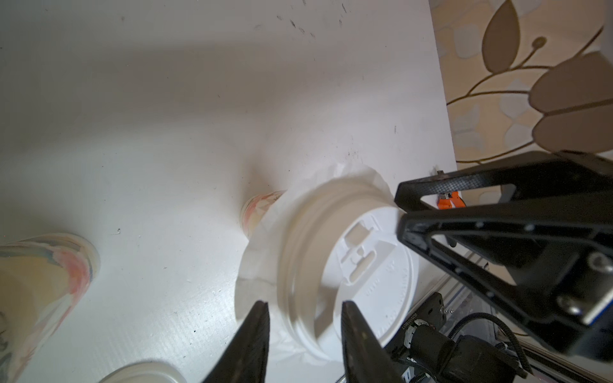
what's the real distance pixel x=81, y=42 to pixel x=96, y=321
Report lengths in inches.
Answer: They're about 9.4 inches apart.
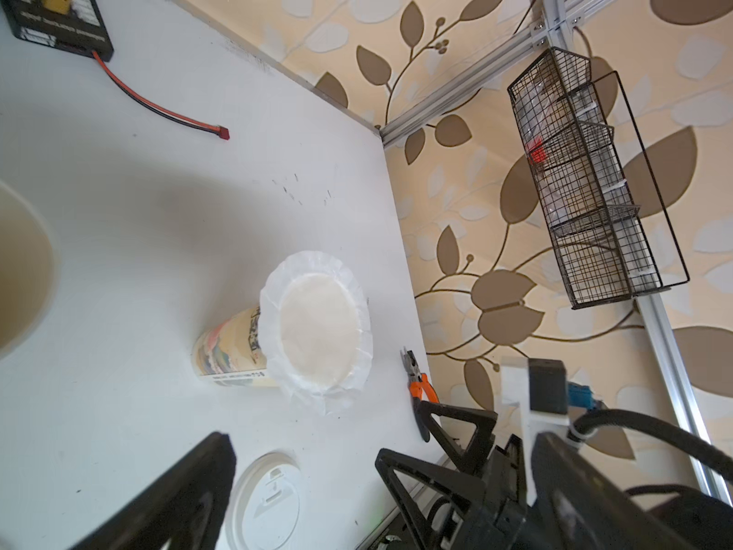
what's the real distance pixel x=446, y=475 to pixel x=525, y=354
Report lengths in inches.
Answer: They're about 18.8 inches apart.
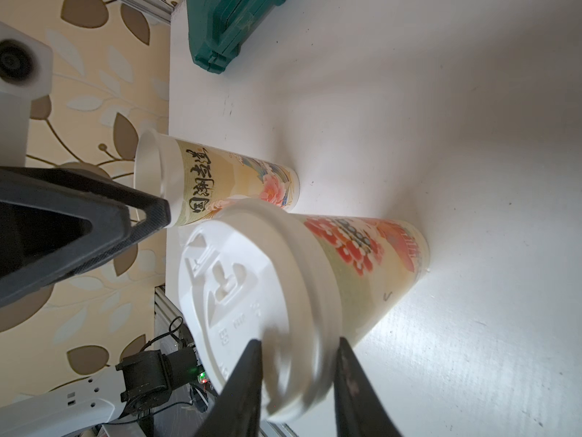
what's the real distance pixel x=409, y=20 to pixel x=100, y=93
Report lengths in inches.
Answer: They're about 28.2 inches apart.
